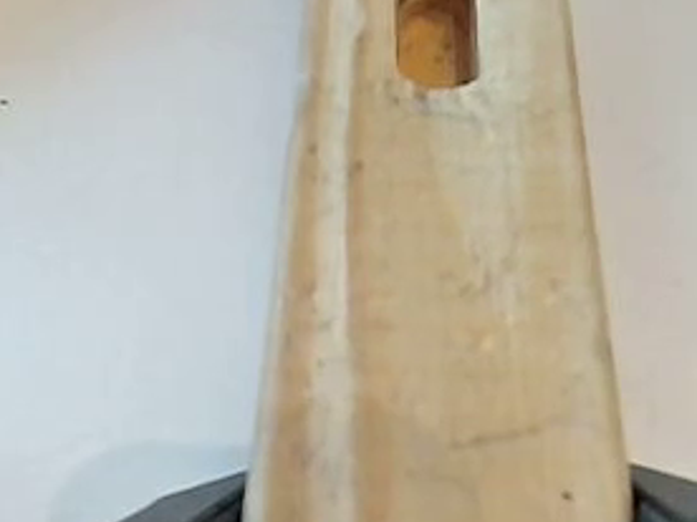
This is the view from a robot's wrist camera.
camera proximity the spot at 592,311 vs the spot at 114,417 = spot at 592,311
distance the spot at 114,417 to the spot at 261,429 (cm) = 3
the spot at 564,329–the spot at 258,493 distance (cm) = 4
distance between the spot at 592,311 and the spot at 69,477 (cm) = 7
sensor-to-spot at 261,429 distance (cm) = 8
closer to viewer the spot at 69,477 vs the spot at 258,493 = spot at 258,493
